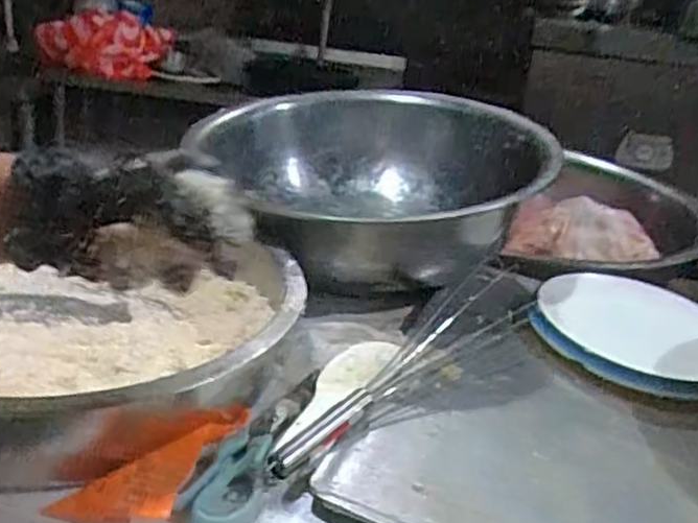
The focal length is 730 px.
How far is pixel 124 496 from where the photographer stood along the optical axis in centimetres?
45.6

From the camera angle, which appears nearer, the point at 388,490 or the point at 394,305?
the point at 388,490

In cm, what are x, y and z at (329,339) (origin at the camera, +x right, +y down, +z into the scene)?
(-1.8, 7.2, 67.6)

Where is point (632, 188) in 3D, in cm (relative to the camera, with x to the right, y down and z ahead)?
(53.8, -13.8, 140.1)

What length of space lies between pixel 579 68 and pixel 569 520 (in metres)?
1.787

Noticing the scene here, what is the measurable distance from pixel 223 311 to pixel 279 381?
0.378 ft

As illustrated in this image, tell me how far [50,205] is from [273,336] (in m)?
0.196

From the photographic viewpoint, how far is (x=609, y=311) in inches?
31.40

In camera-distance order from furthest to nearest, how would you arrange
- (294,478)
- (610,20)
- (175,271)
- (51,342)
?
(610,20)
(51,342)
(294,478)
(175,271)

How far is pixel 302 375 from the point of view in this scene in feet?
2.032

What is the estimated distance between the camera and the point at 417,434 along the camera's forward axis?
55.5 cm

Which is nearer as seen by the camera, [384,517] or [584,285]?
[384,517]

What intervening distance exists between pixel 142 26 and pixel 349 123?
4.630ft

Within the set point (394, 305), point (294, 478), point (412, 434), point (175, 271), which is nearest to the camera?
point (175, 271)

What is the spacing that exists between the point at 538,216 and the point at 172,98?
4.541ft

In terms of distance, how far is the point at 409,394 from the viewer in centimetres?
58.8

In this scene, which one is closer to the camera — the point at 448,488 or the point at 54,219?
the point at 54,219

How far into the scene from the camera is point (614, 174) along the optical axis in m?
1.394

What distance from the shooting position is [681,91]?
198.4 cm

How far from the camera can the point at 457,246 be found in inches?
29.16

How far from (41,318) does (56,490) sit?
24.5cm

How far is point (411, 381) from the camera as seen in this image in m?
0.599

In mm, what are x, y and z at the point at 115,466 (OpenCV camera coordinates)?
(-152, 133, 474)
